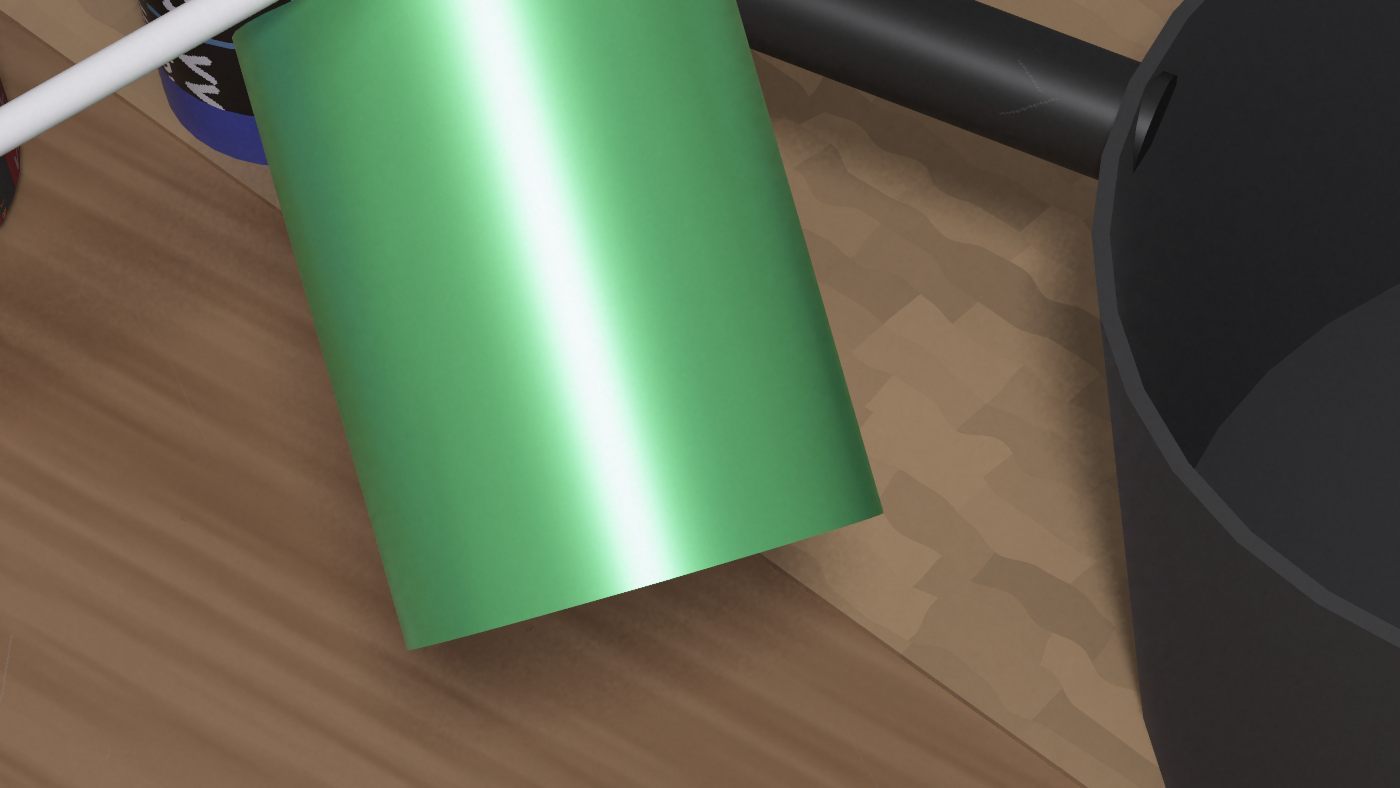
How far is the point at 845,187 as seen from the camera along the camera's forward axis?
96.9 cm

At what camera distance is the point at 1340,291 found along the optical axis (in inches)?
36.37

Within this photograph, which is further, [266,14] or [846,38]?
[846,38]

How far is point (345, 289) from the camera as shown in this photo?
68.1 centimetres

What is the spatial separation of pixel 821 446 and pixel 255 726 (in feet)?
0.815

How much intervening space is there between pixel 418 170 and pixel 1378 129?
281 millimetres

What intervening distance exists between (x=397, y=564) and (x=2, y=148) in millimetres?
82

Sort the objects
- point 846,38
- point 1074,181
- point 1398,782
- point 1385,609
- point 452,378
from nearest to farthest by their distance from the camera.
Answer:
point 452,378, point 1398,782, point 846,38, point 1385,609, point 1074,181

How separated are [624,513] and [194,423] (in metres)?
0.298

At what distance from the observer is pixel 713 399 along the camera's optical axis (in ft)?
2.200

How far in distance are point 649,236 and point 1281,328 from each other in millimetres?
274

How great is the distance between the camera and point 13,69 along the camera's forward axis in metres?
1.017

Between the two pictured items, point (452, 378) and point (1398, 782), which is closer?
point (452, 378)

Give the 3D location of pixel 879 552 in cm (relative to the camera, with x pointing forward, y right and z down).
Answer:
(91.0, 3.4, 3.0)

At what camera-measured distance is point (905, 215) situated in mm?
963

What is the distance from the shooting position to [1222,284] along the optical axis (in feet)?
2.917

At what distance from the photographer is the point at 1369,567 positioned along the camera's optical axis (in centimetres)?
89.1

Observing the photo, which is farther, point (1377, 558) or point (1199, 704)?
point (1377, 558)

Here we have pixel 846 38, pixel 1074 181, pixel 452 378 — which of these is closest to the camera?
pixel 452 378

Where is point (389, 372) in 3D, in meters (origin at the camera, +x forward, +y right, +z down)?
(0.678, -0.043, -0.003)

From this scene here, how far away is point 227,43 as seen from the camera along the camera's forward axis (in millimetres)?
962

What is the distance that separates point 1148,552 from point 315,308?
17.9 cm

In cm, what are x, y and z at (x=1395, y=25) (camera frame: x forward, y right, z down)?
(87.9, 12.6, -6.7)
